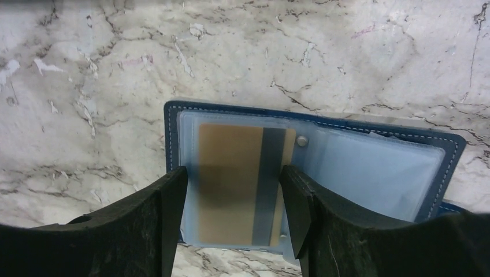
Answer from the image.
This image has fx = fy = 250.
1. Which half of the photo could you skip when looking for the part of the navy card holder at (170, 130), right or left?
right
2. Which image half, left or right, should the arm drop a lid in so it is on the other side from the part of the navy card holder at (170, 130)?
right
